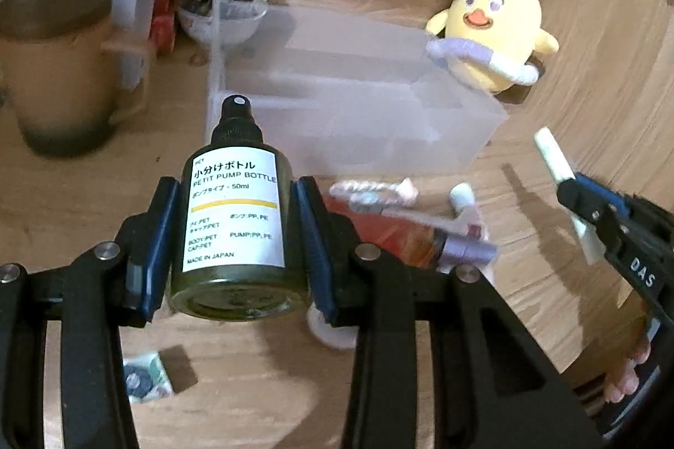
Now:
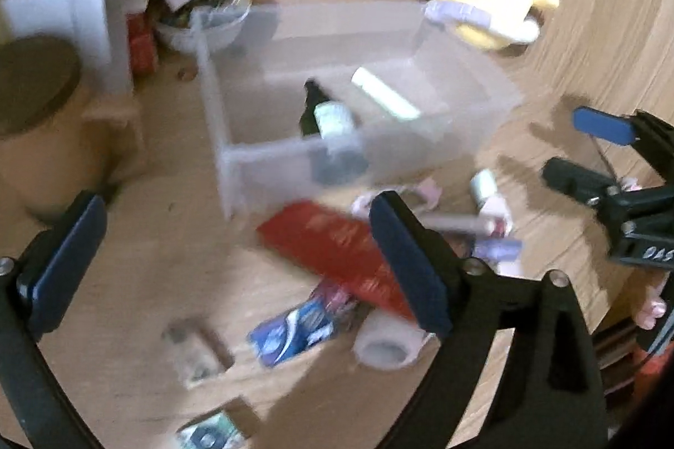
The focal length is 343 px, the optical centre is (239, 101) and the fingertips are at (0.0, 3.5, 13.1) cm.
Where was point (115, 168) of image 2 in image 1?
[116, 111]
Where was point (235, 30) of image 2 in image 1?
[250, 28]
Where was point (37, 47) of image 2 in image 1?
out of view
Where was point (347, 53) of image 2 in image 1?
[351, 70]
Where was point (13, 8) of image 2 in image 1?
out of view
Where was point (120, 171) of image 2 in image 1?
[121, 114]
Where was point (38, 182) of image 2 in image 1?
[48, 95]
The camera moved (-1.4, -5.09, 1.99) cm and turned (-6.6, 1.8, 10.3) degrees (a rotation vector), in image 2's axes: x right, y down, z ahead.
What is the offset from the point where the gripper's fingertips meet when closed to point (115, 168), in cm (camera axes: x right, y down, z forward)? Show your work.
Match in image 1: (116, 111)
Lens distortion: small
Corrected for the turn = (116, 111) rotated by (6.6, -1.8, -10.3) degrees = (104, 95)
Parallax in y = 95 - 168 = -73 px
Pixels from centre = 95 - 101 = -6 px
Depth = (focal length × move down - pixels from centre × move ahead) / parallax = (343 × (-5.09) - (-6) × 1.99) / (-73) = (-1745.87 - (-11.94)) / (-73) = -1733.93 / (-73) = 23.8 cm
Right of the camera ≈ -9.1 cm
Down from the camera ≈ 4.9 cm
From the fingertips = (right, down, depth) - fingertips = (-9.1, 4.9, 23.8) - (0.0, 3.5, 13.1) = (-9.1, 1.4, 10.7) cm
Is that point where the fingertips would close? no
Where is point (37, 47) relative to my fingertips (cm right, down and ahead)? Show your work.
Match in image 1: out of view, so can't triangulate
Depth ≈ 18.8 cm
Right of the camera ≈ -12.8 cm
Down from the camera ≈ -3.4 cm
From the fingertips = (right, down, depth) - fingertips = (-12.8, -3.4, 18.8) - (0.0, 3.5, 13.1) = (-12.8, -6.9, 5.7) cm
Is that point where the fingertips would close? no
